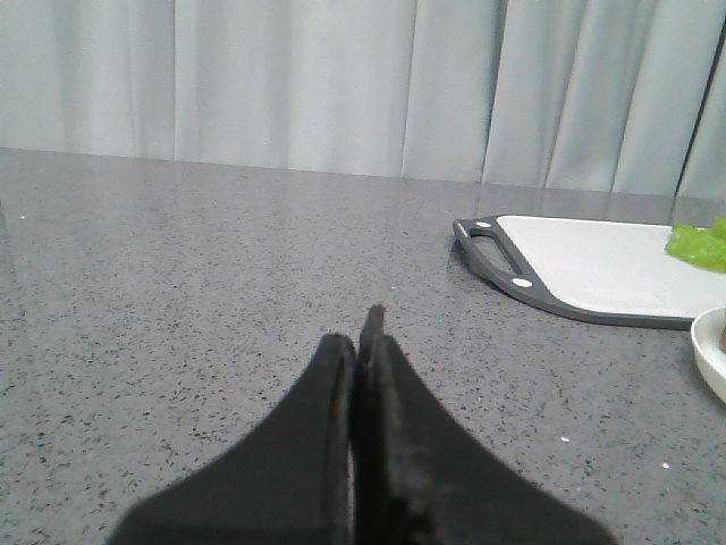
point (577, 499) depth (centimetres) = 23.1
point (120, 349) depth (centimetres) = 31.3
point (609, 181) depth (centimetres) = 79.6
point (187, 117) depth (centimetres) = 74.7
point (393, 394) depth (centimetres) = 9.3
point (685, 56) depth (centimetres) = 72.5
